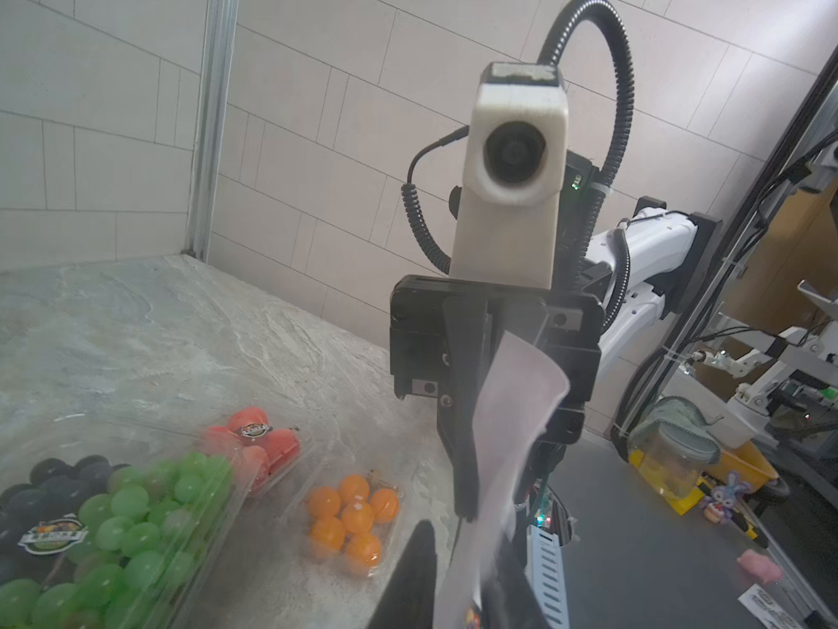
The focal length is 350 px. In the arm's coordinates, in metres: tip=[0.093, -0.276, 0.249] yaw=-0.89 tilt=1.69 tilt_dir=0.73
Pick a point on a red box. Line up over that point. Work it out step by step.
Red box: pixel (265, 452)
Spot straight below the gripper: below the picture
Gap right in the picture ~ -0.133 m
Gap up in the picture ~ 0.215 m
Picture right, in the arm's axes = (cos(yaw), sin(yaw)) = (cos(-0.89), sin(-0.89)) = (0.629, -0.777)
Picture up, in the arm's axes = (-sin(yaw), cos(yaw)) = (0.777, 0.629)
Move = gap right * picture right + gap up * picture up = -0.133 * (0.629, -0.777) + 0.215 * (0.777, 0.629) = (0.083, 0.239) m
Target = tip + move = (0.093, -0.276) + (0.083, 0.239) = (0.176, -0.037) m
Length of the move = sqrt(0.083**2 + 0.239**2) = 0.253 m
Lined up before the move (within 0.02 m)? 0.253 >= 0.02, so no
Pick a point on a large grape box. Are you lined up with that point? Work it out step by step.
Large grape box: pixel (136, 518)
Spot straight below the gripper: below the picture
Gap right in the picture ~ -0.163 m
Gap up in the picture ~ 0.101 m
Picture right, in the arm's axes = (cos(yaw), sin(yaw)) = (cos(-0.89), sin(-0.89)) = (0.629, -0.777)
Picture up, in the arm's axes = (-sin(yaw), cos(yaw)) = (0.777, 0.629)
Move = gap right * picture right + gap up * picture up = -0.163 * (0.629, -0.777) + 0.101 * (0.777, 0.629) = (-0.024, 0.190) m
Target = tip + move = (0.093, -0.276) + (-0.024, 0.190) = (0.069, -0.086) m
Length of the move = sqrt((-0.024)**2 + 0.190**2) = 0.192 m
Lined up (within 0.02 m)? 0.192 >= 0.02, so no
